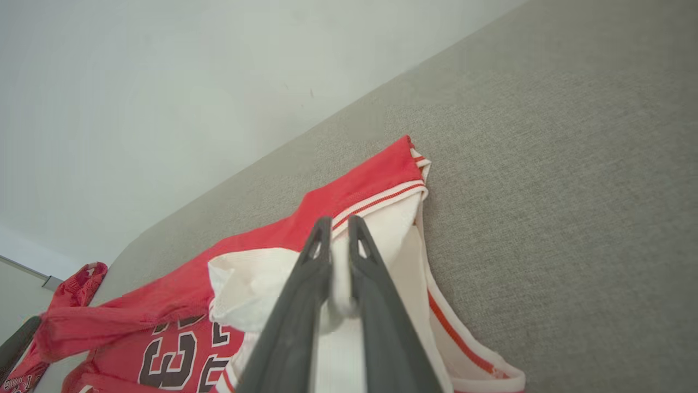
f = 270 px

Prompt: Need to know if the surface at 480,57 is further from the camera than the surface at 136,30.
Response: no

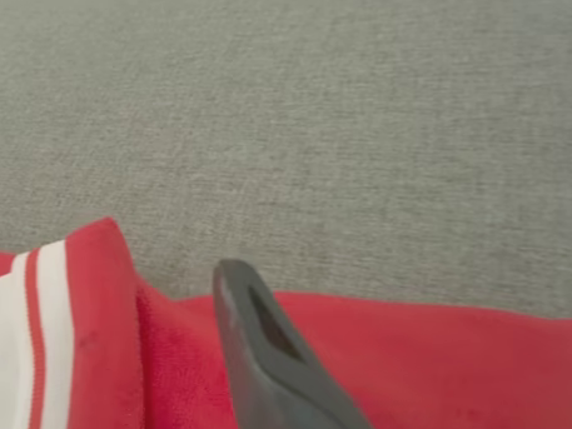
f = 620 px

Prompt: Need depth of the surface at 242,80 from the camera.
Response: 24.2 cm

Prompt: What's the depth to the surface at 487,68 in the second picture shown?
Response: 22.4 cm

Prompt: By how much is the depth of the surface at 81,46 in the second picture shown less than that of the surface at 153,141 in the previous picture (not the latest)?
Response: 32.2 cm

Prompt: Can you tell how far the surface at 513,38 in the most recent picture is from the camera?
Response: 23.2 cm

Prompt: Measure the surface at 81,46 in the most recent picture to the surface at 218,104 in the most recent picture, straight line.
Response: 9.7 cm

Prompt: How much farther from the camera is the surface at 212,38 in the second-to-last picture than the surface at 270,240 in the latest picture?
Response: 28.1 cm

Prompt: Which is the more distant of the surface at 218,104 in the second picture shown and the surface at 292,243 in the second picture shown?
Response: the surface at 218,104 in the second picture shown

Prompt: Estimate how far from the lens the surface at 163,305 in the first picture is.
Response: 25.6 cm

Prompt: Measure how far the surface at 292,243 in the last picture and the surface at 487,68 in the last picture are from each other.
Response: 9.0 cm

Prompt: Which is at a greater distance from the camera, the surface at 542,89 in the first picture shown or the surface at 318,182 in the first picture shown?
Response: the surface at 318,182 in the first picture shown

